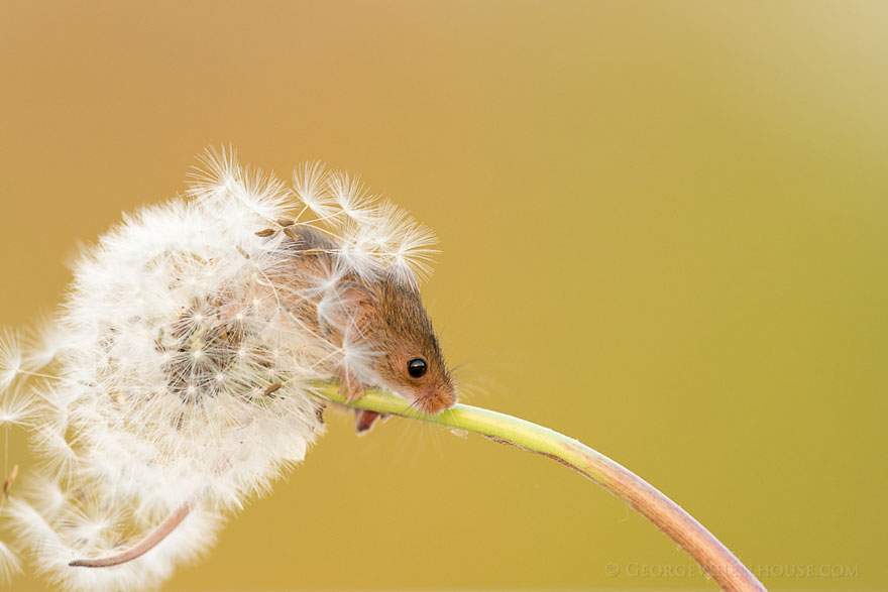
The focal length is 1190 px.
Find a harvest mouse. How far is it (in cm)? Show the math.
Pixel: (368, 325)
Opposite edges: (284, 228), (443, 407)
Size in pixels = √((443 - 284)² + (407 - 228)²) = 239 px
Real size ≈ 3.6 cm
Depth = focal length × real size / size in pixels = 1190 × 3.6 / 239 = 17.9 cm
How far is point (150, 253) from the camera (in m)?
0.184
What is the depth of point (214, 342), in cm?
17.2
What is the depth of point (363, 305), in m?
0.180
